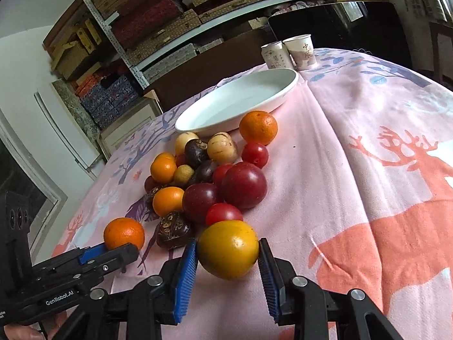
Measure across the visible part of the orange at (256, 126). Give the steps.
True size: about 4.6 cm
Endpoints: (239, 123), (277, 130)
Size in the image = sqrt((277 - 239)^2 + (130 - 123)^2) = 39 px
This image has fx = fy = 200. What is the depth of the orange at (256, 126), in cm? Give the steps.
Distance = focal length * true size / size in the image = 200 * 4.6 / 39 = 23.6 cm
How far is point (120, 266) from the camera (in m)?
0.154
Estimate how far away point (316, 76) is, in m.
0.321
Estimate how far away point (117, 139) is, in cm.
131.6
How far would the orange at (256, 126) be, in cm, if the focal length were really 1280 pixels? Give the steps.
Distance = focal length * true size / size in the image = 1280 * 4.6 / 39 = 151.0 cm
